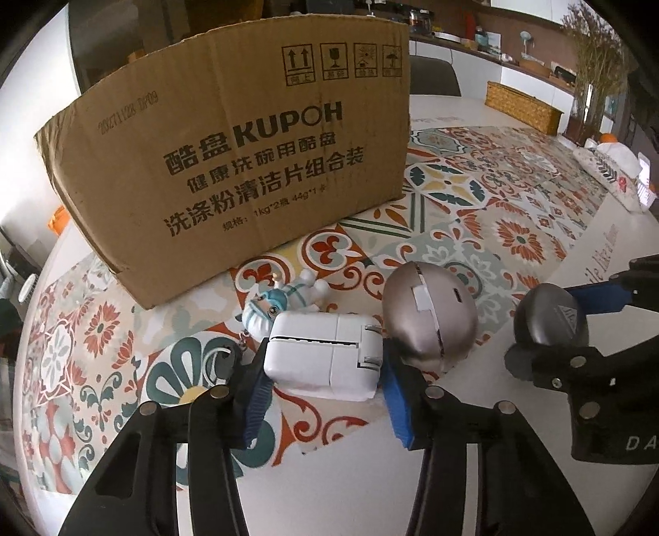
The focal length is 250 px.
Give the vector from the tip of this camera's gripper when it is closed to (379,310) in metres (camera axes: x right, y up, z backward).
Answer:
(0.032, 0.017, -0.017)

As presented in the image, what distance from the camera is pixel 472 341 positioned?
0.106m

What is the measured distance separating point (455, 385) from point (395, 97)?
0.589 feet

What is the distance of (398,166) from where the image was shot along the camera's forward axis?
0.595 feet

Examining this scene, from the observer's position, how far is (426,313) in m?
0.109

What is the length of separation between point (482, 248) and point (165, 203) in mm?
218

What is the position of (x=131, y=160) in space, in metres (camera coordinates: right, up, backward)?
(-0.093, 0.057, -0.084)

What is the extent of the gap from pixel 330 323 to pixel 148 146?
0.117 meters

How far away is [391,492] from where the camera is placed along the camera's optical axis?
84 millimetres

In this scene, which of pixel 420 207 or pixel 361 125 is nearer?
pixel 361 125

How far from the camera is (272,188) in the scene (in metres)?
0.142

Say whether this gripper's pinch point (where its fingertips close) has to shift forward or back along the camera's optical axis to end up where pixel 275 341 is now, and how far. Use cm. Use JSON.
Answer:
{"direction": "back", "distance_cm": 3.9}

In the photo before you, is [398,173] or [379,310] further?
[398,173]

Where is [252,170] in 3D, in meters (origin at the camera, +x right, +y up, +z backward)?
(-0.041, 0.061, -0.126)

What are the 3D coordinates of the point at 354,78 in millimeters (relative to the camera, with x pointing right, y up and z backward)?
(16, 116, -111)

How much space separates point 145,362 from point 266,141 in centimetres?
16.0

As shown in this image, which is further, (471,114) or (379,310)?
(471,114)

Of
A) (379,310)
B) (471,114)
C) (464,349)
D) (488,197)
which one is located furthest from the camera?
(471,114)

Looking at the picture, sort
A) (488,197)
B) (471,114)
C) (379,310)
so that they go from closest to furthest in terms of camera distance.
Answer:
(379,310), (488,197), (471,114)

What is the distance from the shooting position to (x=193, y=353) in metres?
0.137

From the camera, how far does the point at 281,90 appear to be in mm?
100

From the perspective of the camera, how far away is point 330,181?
6.32 inches

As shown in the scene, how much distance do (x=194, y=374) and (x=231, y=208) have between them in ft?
0.332

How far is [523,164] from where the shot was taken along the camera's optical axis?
0.274 m

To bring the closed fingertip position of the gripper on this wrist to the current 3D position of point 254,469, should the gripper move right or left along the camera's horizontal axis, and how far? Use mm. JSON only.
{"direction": "left", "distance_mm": 35}

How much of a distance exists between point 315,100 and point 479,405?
0.186 m

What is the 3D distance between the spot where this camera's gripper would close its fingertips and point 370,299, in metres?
0.041
